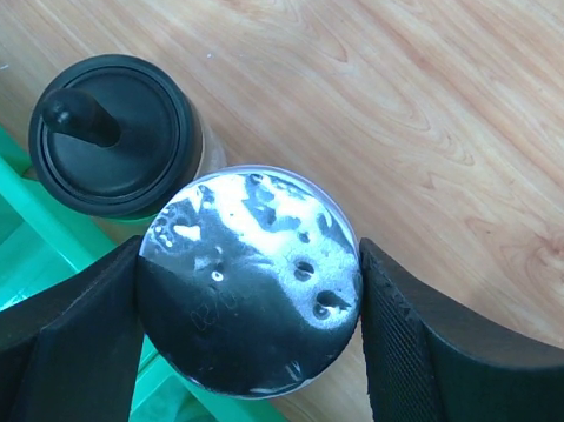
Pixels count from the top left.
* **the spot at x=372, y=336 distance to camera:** 12.1 centimetres
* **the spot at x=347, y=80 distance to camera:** 29.4 centimetres
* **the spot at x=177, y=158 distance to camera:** 18.3 centimetres
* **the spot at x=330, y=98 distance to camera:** 29.4 centimetres
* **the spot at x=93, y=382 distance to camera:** 10.2 centimetres
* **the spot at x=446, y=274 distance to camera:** 28.8 centimetres
